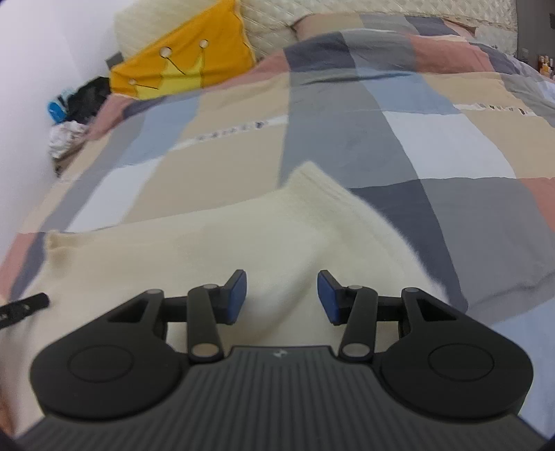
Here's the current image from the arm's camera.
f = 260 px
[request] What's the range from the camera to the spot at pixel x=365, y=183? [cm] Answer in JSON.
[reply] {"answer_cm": 27.3}
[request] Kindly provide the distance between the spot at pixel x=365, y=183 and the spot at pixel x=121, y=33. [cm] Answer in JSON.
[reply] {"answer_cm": 132.7}
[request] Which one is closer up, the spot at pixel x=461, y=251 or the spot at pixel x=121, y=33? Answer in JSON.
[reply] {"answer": "spot at pixel x=461, y=251"}
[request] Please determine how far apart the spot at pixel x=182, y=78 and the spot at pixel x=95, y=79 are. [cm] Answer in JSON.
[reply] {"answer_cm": 73.1}
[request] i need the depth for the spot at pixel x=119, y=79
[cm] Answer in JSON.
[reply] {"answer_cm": 84.3}
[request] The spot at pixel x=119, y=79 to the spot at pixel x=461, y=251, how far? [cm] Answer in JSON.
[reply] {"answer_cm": 125.5}
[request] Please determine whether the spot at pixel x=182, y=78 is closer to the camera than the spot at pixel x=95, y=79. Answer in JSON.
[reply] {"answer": true}
